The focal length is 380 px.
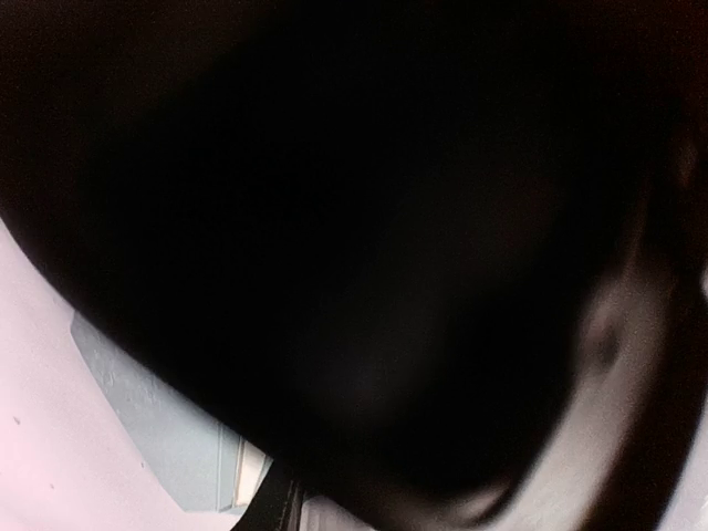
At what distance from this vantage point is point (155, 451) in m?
0.150

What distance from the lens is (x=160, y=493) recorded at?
0.161 metres

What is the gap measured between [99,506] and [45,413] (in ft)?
0.255

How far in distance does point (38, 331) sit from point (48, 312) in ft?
0.052

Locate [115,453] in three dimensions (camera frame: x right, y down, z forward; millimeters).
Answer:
(-119, 102, 154)

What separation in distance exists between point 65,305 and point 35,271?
2.2 cm

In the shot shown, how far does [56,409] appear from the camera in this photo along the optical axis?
0.489 ft

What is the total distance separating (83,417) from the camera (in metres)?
0.149

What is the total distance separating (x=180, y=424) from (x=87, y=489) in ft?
0.378

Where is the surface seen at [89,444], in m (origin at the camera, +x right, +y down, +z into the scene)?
(-0.137, 0.100, 0.154)

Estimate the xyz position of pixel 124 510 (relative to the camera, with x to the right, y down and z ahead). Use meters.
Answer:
(-0.136, 0.156, 0.169)

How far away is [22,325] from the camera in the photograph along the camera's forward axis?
13.6 cm

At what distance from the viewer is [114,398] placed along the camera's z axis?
0.144 metres

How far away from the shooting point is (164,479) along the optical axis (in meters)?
0.156

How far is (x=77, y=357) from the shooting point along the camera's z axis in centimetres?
13.9

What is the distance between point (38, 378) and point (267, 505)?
167 mm

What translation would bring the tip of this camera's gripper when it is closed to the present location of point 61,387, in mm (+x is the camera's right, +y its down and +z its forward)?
(-141, 12, 51)

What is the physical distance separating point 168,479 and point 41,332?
0.317ft

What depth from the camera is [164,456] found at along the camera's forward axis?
0.151 metres
